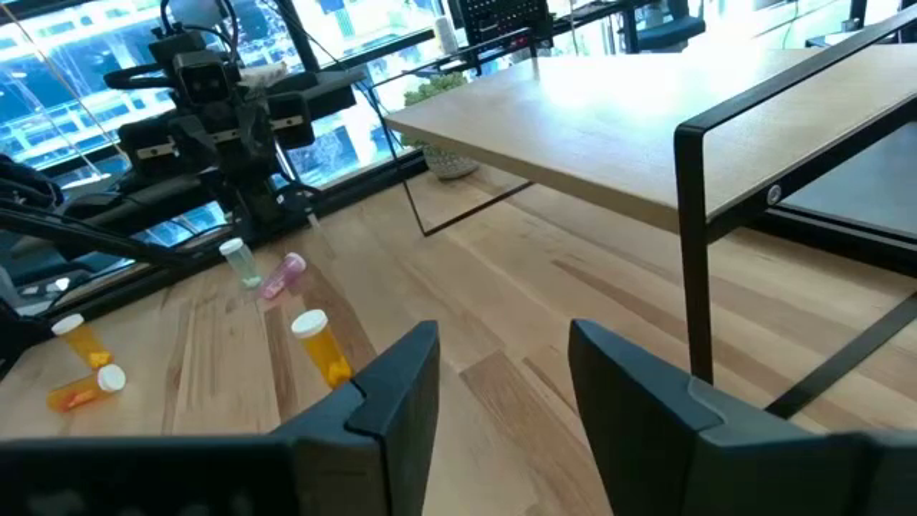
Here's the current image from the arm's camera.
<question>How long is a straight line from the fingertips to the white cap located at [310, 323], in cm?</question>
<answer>The fingertips are 27.1 centimeters from the white cap located at [310, 323].</answer>
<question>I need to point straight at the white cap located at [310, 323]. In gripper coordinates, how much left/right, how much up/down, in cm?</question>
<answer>Aligning the claw with the white cap located at [310, 323] in the gripper's frame takes 12.9 centimeters left and 11.1 centimeters down.</answer>
